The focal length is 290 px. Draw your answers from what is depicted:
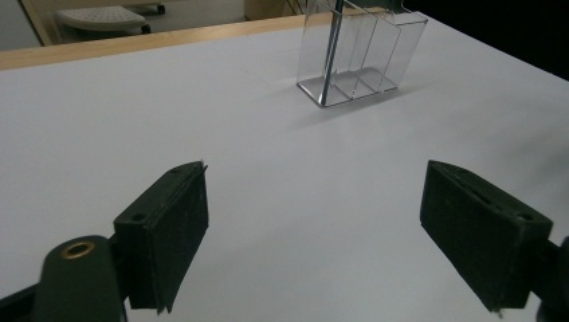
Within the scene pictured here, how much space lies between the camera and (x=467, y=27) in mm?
802

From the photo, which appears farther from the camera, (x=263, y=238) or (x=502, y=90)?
(x=502, y=90)

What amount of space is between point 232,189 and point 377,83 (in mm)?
222

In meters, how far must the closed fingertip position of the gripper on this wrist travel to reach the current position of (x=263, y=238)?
0.108

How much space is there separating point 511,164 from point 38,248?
406mm

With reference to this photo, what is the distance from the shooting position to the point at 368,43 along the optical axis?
0.949ft

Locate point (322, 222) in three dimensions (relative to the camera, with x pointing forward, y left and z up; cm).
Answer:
(22.2, -2.9, -4.6)

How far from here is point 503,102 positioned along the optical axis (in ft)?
1.239

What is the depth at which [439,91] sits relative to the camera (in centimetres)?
38.1

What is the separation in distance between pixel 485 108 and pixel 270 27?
0.361 metres

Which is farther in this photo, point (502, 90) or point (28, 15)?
point (28, 15)

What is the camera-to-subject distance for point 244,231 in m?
0.210

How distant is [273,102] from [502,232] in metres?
0.280

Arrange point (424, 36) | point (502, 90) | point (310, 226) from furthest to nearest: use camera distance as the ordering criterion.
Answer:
point (424, 36), point (502, 90), point (310, 226)

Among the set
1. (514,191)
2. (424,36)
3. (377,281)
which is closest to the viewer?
(377,281)

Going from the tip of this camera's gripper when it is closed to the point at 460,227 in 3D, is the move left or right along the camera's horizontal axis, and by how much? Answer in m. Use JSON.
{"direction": "right", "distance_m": 0.039}

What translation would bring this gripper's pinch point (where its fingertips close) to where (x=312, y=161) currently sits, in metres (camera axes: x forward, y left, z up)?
(0.153, -0.015, 0.007)

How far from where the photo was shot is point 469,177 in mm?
83

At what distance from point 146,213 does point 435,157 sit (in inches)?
11.31

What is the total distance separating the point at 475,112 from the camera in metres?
0.355

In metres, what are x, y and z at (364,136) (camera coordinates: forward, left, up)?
(0.300, -0.082, 0.026)

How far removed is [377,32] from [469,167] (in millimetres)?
160

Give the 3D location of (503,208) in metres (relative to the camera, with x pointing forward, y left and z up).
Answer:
(0.068, -0.052, -0.011)

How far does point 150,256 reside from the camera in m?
0.063

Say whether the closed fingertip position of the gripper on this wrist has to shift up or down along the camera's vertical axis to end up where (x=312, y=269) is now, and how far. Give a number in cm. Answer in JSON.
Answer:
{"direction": "down", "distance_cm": 6.5}

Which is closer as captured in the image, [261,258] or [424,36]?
[261,258]

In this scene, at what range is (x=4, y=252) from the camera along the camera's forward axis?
0.182 metres
